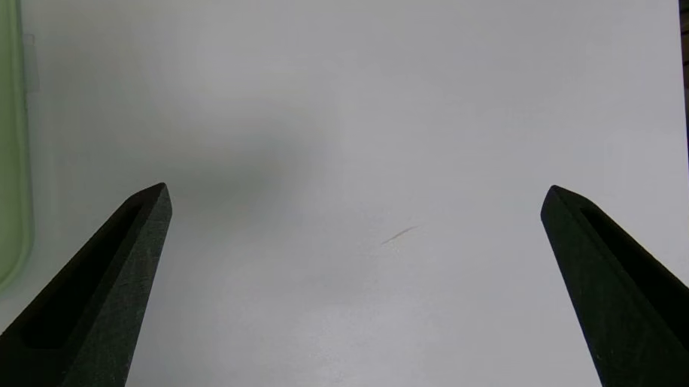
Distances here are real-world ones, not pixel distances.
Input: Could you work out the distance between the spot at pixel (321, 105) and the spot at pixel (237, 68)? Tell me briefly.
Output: Around 5.2 centimetres.
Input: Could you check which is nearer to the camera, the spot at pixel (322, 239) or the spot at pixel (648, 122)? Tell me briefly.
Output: Closer: the spot at pixel (322, 239)
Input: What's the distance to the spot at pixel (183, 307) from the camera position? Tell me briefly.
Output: 25.9 centimetres from the camera.
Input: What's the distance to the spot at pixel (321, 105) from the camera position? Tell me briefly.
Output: 28.6 centimetres or so.
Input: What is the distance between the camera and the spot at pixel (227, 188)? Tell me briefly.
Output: Maybe 27.0 centimetres.
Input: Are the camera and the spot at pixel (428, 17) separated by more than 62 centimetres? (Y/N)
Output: N
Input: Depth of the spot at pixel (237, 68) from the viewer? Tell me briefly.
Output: 27.7 centimetres from the camera.
